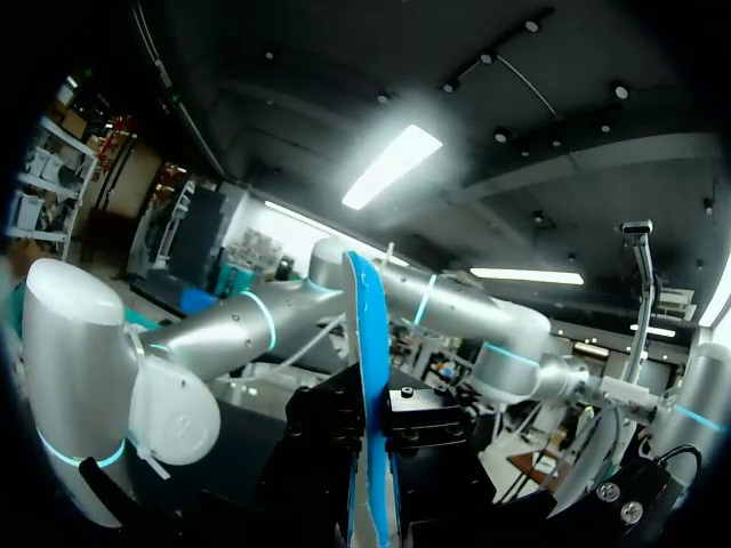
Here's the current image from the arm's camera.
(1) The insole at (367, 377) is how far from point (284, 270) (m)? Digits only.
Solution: 4.73
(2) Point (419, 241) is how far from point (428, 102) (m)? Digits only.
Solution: 3.34
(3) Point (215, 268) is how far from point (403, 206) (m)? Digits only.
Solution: 3.04
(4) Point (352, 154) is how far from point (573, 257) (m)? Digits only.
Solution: 3.93
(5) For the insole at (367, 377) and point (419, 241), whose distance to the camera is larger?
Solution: point (419, 241)
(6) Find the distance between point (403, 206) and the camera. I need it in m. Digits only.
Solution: 3.86
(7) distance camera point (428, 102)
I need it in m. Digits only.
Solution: 1.81
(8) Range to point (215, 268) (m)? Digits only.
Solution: 1.73
